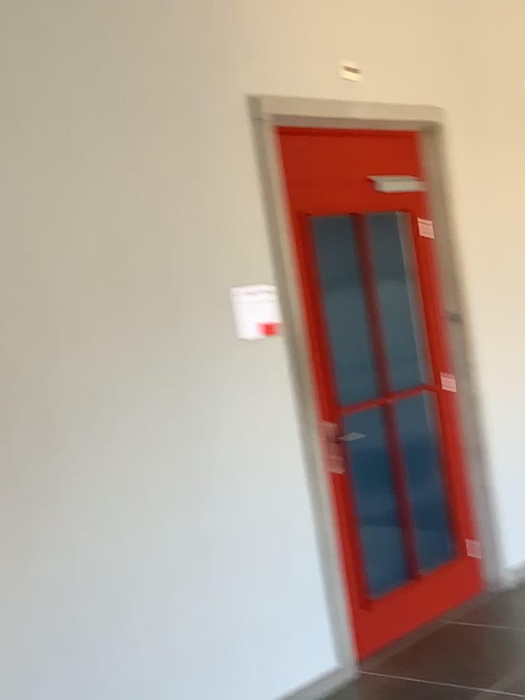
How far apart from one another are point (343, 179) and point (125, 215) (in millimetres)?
1318

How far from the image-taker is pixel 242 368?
4.28m

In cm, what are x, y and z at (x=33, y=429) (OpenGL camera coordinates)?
(-74, -26, -356)

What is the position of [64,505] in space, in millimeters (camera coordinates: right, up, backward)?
(-655, -515, -3614)

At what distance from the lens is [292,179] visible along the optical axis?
461cm

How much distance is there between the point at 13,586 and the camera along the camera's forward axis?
3.44 meters

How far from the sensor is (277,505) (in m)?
4.35

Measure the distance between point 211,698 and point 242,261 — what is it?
169 cm

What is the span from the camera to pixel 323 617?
177 inches

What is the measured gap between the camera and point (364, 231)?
4962 millimetres

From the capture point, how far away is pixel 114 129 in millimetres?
3917

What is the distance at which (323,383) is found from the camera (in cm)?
462

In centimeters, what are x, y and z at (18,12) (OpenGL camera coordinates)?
(-80, 111, -366)

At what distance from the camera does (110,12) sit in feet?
12.9
